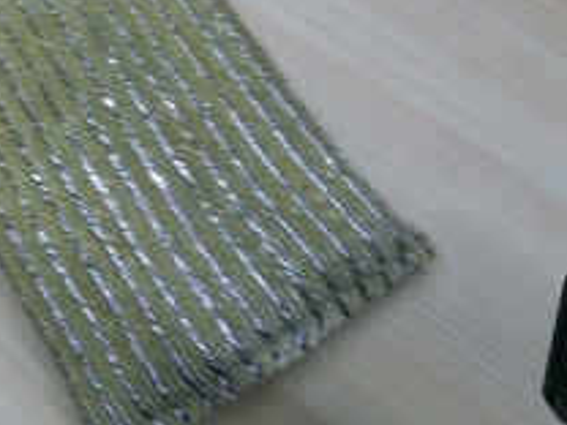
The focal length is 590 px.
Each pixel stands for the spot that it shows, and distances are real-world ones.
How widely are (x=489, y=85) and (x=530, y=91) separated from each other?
11mm

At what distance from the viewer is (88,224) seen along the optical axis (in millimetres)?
148

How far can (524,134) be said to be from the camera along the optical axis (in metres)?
0.171

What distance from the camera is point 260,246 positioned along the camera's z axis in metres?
0.150

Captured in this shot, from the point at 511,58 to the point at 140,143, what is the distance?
10.6 cm

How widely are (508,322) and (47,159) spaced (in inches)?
4.98

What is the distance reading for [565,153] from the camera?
0.170 m

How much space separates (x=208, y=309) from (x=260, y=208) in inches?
1.15

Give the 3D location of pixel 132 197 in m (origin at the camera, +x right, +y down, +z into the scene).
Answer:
(-0.040, -0.004, 0.152)

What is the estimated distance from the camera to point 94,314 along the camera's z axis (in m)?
0.140

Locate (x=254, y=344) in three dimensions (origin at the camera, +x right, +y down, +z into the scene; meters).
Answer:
(-0.007, 0.032, 0.142)

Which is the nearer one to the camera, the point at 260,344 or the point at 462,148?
the point at 260,344

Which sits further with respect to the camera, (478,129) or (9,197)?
(478,129)

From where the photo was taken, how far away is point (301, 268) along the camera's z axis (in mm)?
148

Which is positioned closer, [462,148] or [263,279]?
[263,279]

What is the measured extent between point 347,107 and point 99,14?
2.96 inches

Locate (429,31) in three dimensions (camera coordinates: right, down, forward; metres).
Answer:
(0.040, -0.051, 0.179)

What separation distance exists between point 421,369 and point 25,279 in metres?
0.102

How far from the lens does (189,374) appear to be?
13.8 cm

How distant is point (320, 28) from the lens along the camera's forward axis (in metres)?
0.177

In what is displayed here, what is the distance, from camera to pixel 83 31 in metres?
0.166
